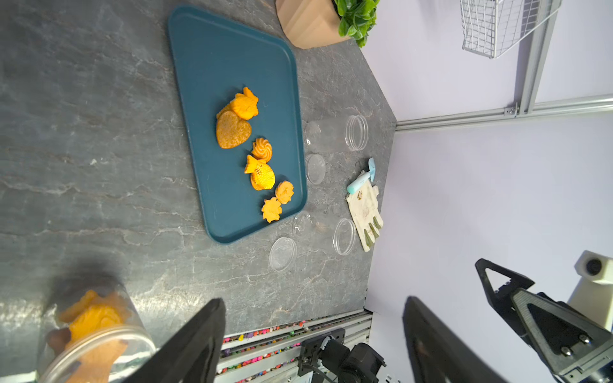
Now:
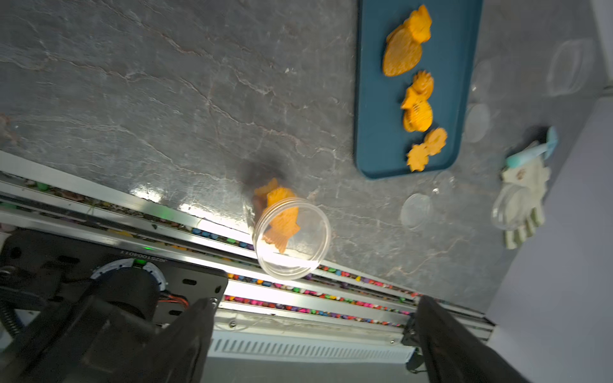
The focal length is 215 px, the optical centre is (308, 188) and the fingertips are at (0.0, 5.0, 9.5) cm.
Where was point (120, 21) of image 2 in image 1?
out of view
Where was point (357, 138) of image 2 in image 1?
[202, 209]
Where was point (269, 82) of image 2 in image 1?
[66, 178]
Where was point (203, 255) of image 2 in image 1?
out of view
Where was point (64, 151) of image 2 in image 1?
out of view
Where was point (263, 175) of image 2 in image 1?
[76, 285]
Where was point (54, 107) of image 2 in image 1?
out of view
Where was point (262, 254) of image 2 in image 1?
out of view
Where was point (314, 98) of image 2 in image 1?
[141, 182]
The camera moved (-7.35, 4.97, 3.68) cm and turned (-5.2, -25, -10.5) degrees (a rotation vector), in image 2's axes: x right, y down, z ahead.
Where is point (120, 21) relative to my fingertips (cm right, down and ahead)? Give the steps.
Same point in image 1: out of view, so can't triangulate
Depth ≈ 18.8 cm
Right of the camera ≈ -16.5 cm
Down from the camera ≈ -13.8 cm
From the fingertips = (right, down, depth) − fingertips = (-16.5, -13.8, 18.8) − (0.0, 5.0, 9.5) = (-16.5, -18.8, 9.3) cm
Would closing now pinch that exact spot? no
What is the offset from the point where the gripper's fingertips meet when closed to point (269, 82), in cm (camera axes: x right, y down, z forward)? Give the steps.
Same point in image 1: (66, 178)
Lens distortion: small, but non-square pixels can throw off triangulation
Depth ≈ 24.6 cm
Right of the camera ≈ -4.5 cm
Down from the camera ≈ -11.4 cm
From the fingertips = (right, down, depth) − fingertips = (-4.5, -11.4, 24.6) − (0.0, 5.0, 9.5) = (-4.5, -16.4, 15.1) cm
Would closing now pinch that exact spot? no
